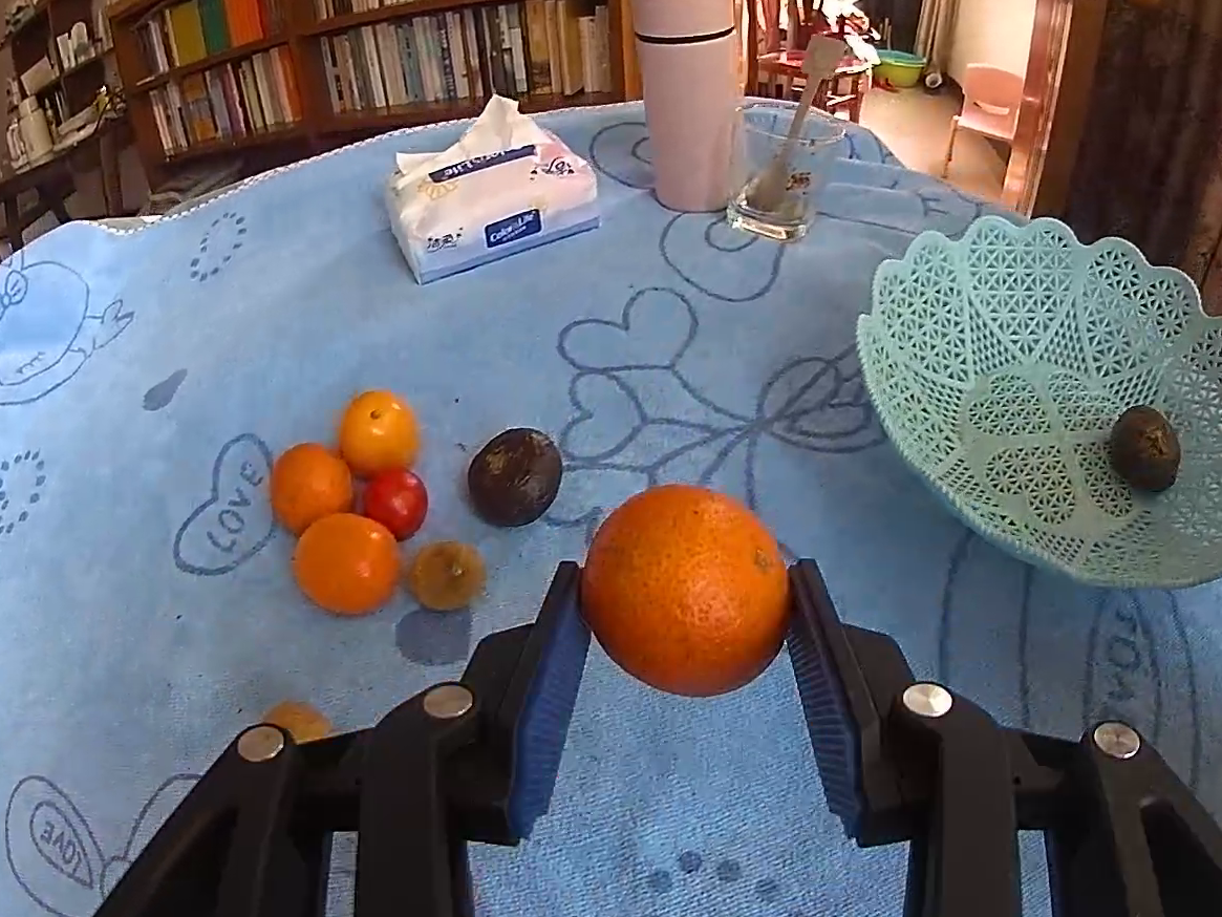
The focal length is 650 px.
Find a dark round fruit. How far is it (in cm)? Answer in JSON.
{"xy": [515, 475], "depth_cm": 23.5}
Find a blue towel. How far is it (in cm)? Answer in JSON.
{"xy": [148, 613], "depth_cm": 19.7}
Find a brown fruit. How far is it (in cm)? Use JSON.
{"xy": [445, 571], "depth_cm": 20.8}
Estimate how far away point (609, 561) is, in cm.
10.4
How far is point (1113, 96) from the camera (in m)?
0.786
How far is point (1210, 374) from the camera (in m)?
0.246
